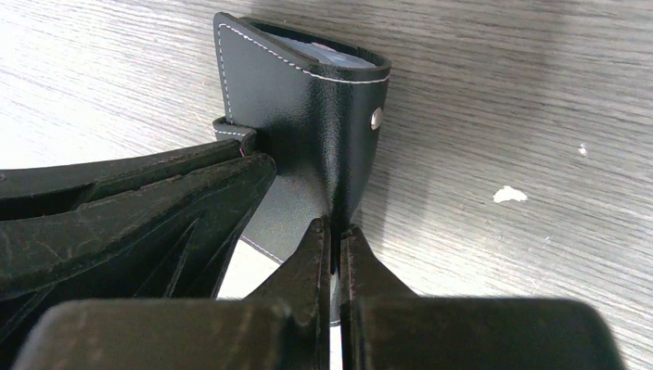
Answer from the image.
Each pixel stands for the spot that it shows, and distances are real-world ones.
Prompt: How far is point (93, 199) to point (284, 111)?
Response: 2.3 inches

Prompt: How far is point (391, 34) to point (118, 45)?
Response: 5.8 inches

Prompt: How far is point (646, 10) to point (236, 38)?
Response: 4.4 inches

Prompt: camera to point (284, 111) longer than camera to point (118, 45)? (yes/no)
Response: no

Prompt: Give me the depth of point (439, 82).
Response: 4.8 inches

Prompt: Which is the more distant of point (646, 10) and point (391, 34)?
Response: point (391, 34)

Prompt: Can you tell how far point (236, 38) is from the camera?
Response: 5.2 inches

Prompt: At what distance from the camera does point (93, 199) appear?
Response: 4.3 inches

